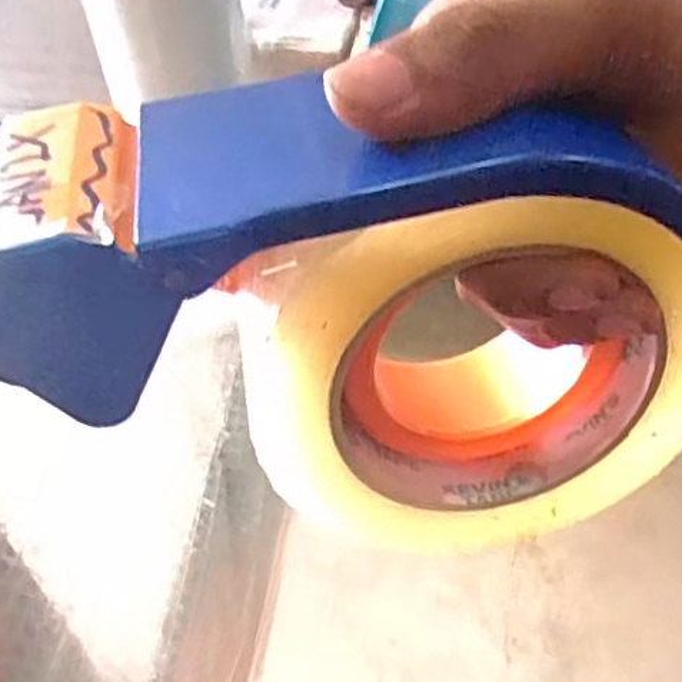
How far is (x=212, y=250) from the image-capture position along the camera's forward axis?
14.1 centimetres

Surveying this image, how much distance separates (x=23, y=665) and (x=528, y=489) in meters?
0.242

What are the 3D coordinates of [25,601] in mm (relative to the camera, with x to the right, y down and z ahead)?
(-137, 113, 344)

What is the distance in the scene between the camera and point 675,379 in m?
0.193

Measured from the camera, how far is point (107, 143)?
0.167m

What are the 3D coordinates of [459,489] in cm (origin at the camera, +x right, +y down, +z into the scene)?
(3.2, 4.0, 21.4)

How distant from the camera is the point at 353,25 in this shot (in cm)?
229.8

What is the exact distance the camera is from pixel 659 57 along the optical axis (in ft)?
0.550

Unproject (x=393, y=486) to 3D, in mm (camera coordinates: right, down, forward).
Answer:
(14, 38, 206)

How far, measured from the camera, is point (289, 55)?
215.7 cm

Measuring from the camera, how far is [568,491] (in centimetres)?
21.3

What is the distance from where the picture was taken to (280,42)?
2.101 m

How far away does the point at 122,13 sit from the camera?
1.718 metres

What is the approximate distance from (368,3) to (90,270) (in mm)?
2354

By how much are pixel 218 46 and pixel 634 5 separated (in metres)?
1.852

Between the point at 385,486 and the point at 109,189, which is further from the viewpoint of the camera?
the point at 385,486

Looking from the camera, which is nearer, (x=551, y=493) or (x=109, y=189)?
(x=109, y=189)

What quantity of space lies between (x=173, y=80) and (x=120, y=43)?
0.151 meters

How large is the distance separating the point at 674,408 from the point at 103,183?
142mm

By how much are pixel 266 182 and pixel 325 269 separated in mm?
24
